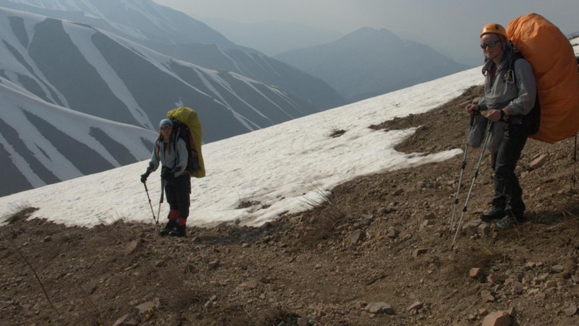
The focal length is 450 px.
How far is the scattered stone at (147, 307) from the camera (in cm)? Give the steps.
Opposite edges: (137, 314), (160, 303)
Actual size ≈ 32.4 cm
Size in pixels = √((160 - 137)² + (314 - 303)²) = 25 px
Distance = focal length · actual size / size in pixels = 450 · 32.4 / 25 = 583.2 cm
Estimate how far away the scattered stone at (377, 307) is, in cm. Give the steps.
Opposite edges: (365, 308), (392, 307)
Actual size ≈ 29.1 cm
Size in pixels = √((392 - 365)² + (308 - 307)²) = 27 px
Distance = focal length · actual size / size in pixels = 450 · 29.1 / 27 = 485.0 cm
